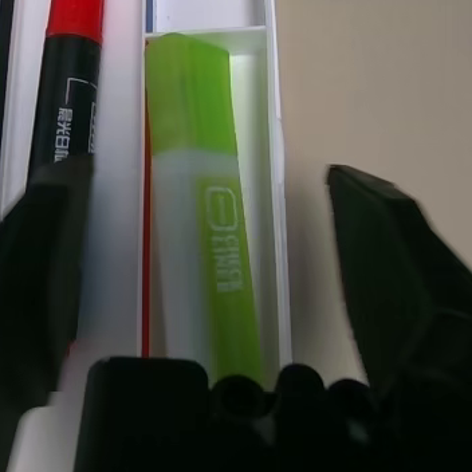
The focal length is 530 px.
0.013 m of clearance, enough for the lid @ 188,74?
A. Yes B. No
B.
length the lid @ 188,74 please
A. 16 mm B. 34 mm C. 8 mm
B.
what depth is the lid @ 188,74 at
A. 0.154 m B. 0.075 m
A.
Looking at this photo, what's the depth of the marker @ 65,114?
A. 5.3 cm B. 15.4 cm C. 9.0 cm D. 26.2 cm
B.
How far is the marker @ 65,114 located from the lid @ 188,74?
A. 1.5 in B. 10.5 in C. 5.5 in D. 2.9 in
A.
